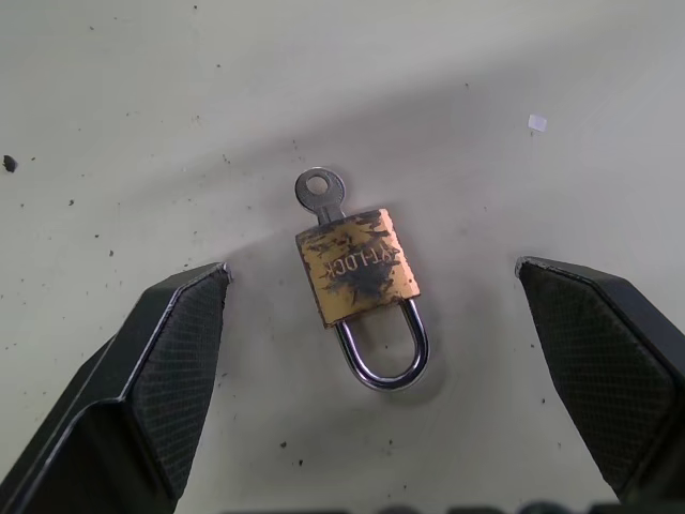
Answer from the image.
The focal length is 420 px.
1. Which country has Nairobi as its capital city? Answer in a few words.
Kenya
2. What's the distance from my viewpoint to the point at (627, 466)? (Unit: centimetres) Roughly is fine. Digits only.
7
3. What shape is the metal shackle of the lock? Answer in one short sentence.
The shackle is U-shaped.
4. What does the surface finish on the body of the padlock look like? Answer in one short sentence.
It is worn and scratched, with dark blotchy patches over a brassy finish.
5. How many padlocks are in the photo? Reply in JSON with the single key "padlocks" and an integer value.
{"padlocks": 1}
